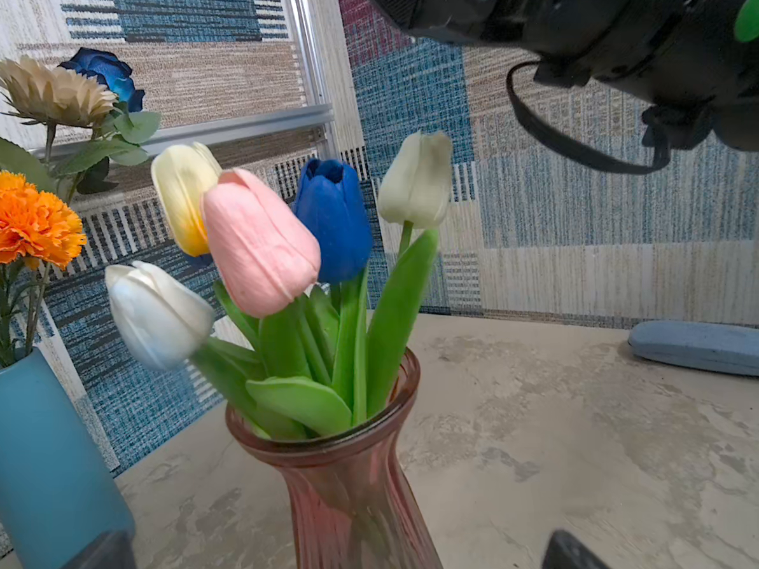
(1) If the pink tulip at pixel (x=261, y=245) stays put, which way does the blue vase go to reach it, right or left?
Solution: right
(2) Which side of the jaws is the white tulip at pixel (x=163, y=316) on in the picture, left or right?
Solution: left
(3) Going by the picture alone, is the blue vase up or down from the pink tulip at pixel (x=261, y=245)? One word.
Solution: down
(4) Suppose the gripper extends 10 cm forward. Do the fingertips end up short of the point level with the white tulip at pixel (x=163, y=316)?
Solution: no
